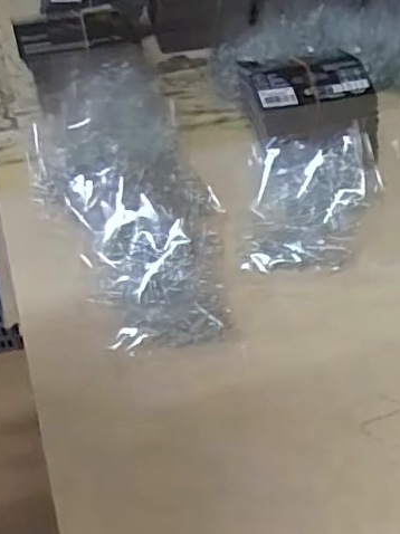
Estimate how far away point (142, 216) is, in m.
0.487
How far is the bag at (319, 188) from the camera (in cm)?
51.3
